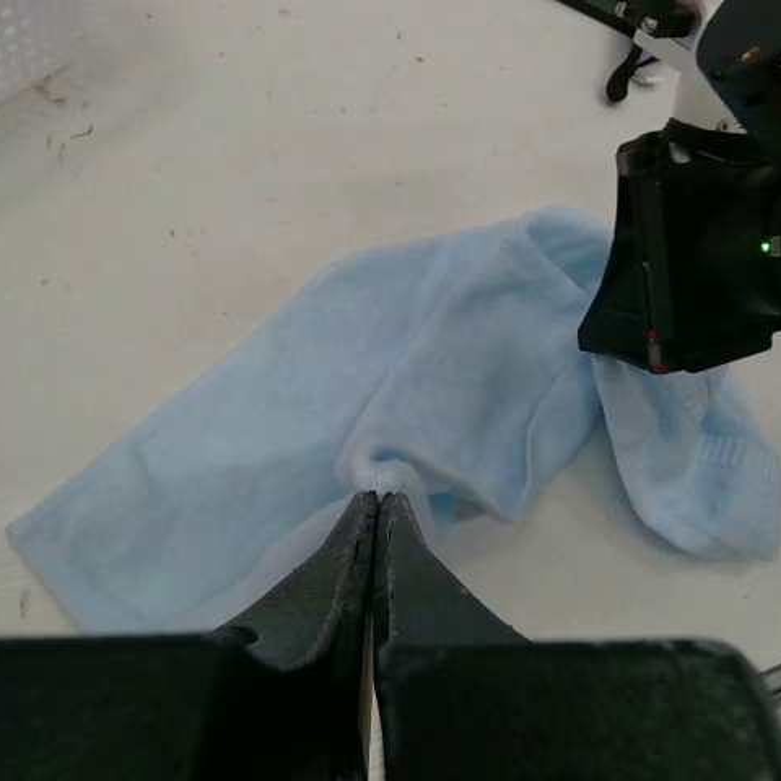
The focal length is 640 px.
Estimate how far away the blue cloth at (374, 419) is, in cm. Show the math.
Physical size ≈ 38.5 cm
Endpoints: (105, 453), (728, 375)
Size in the image = √((728 − 105)² + (453 − 375)²) = 628 px
Distance = focal length × physical size / size in the image = 640 × 38.5 / 628 = 39.2 cm
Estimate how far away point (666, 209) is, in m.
0.24
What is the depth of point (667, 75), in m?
0.57
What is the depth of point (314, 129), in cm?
44.6
